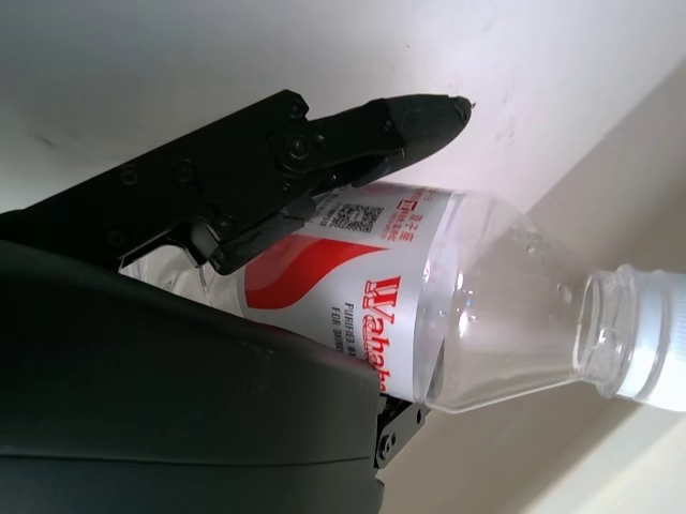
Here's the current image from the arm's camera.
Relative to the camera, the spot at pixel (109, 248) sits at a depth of 6.1cm.
